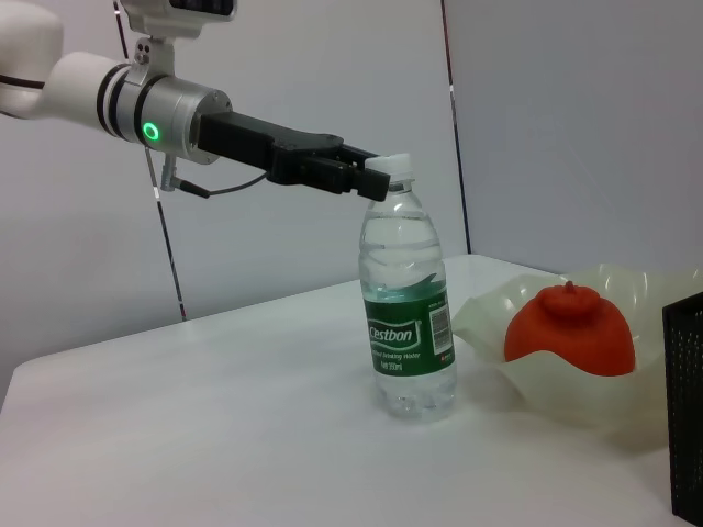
farther target (the point at <599, 234>, the bottle at <409, 318>) = The point at <599, 234>.
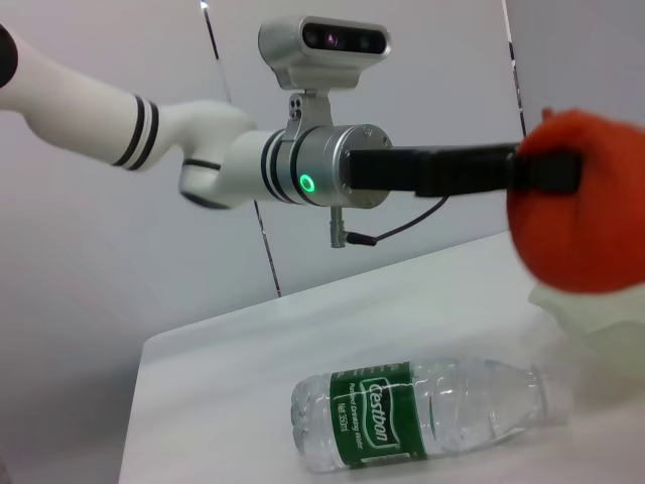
farther target (the point at <339, 272>, the point at <350, 151>) = The point at <339, 272>.
